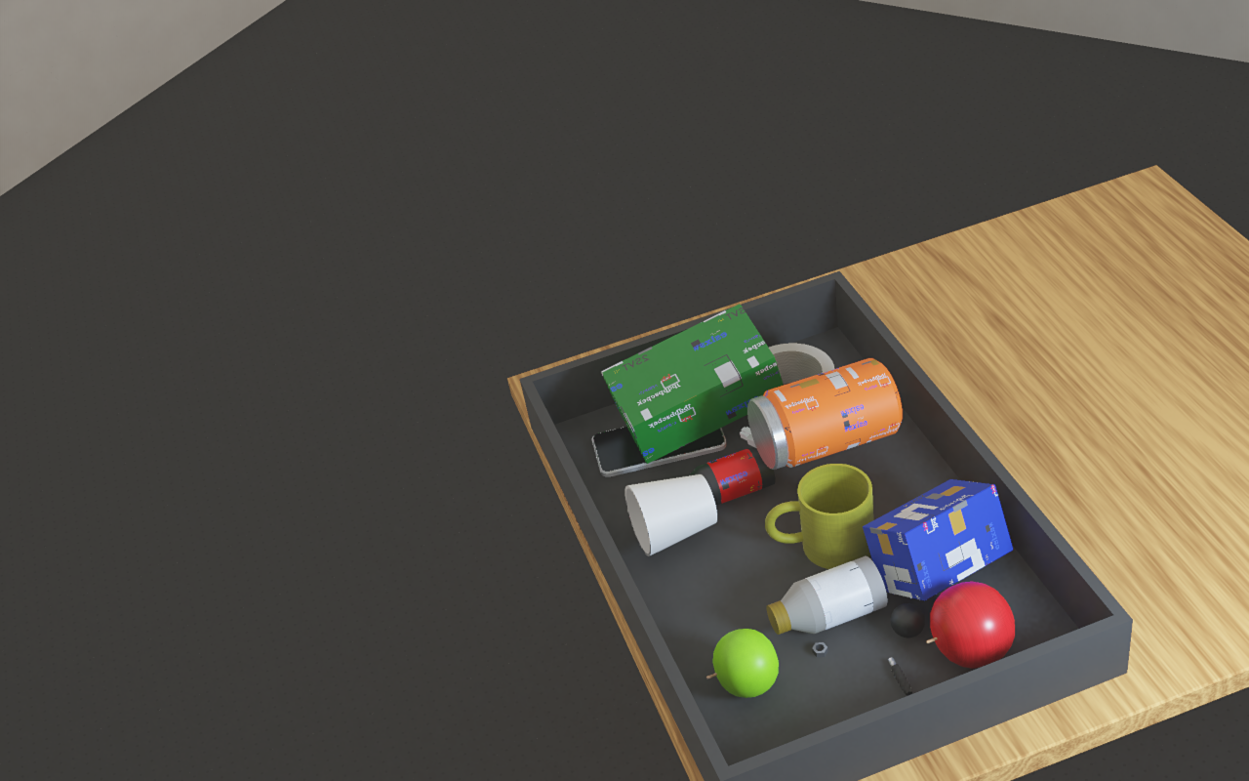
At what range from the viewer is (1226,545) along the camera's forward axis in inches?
61.10

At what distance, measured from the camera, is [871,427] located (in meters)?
1.62

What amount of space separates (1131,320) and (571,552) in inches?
45.65

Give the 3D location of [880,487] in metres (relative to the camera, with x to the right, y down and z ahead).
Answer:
(0.273, 0.103, 1.674)

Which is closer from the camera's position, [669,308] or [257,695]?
[257,695]

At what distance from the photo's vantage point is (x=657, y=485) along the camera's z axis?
5.278 ft

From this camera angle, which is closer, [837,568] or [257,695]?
[837,568]

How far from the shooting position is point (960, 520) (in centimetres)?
150.8

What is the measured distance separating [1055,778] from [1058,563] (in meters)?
0.85

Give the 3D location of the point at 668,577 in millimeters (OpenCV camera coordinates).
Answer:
(46, 193, 1619)

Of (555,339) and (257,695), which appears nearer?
(257,695)

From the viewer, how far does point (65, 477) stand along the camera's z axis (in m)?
3.03

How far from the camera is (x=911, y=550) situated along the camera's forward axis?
148.0 cm

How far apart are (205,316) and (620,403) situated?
1.91 metres

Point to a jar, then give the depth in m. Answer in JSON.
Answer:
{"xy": [825, 414], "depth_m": 1.601}

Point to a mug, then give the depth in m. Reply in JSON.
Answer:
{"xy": [825, 529], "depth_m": 1.560}

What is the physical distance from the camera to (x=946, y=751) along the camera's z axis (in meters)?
1.42

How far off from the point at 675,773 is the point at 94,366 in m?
1.66

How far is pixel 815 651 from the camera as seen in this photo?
1.51 metres
